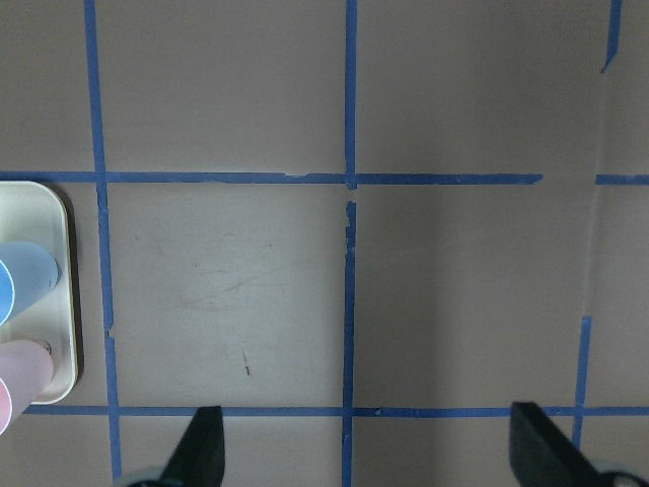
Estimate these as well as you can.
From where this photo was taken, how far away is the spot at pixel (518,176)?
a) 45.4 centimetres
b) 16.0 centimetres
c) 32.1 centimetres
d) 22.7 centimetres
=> a
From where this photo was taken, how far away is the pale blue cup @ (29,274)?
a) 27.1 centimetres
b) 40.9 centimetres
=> b
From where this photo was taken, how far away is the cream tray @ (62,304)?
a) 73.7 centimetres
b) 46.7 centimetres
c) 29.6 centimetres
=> b
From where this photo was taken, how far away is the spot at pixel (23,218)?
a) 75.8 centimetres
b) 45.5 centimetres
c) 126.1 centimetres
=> b
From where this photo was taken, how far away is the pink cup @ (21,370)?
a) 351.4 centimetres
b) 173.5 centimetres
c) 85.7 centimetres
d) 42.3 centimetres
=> d
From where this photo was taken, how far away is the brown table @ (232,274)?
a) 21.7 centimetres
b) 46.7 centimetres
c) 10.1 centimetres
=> b
